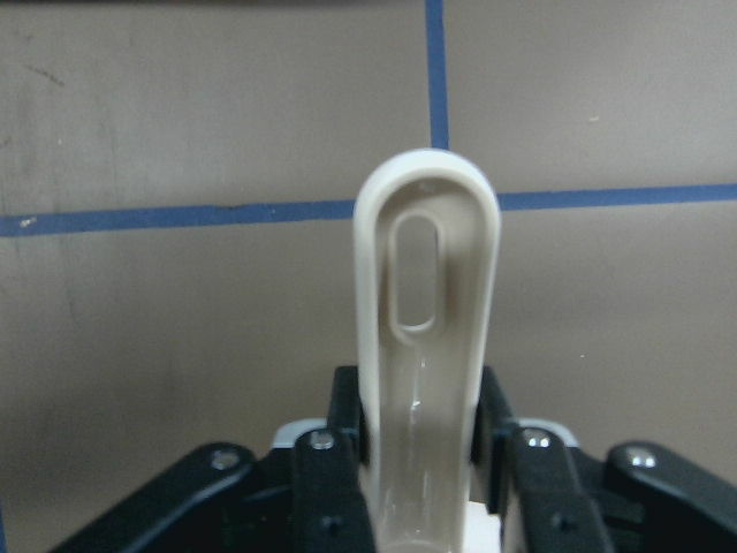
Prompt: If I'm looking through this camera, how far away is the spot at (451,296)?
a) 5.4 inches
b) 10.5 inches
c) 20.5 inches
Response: a)

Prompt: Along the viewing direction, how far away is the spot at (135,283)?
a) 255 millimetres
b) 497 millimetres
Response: a)

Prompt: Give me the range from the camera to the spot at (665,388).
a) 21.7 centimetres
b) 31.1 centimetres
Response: b)

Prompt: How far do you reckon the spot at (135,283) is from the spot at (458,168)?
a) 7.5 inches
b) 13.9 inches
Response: a)

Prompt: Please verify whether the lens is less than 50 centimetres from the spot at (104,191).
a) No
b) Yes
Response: b)

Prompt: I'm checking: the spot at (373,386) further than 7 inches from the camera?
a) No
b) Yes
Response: a)

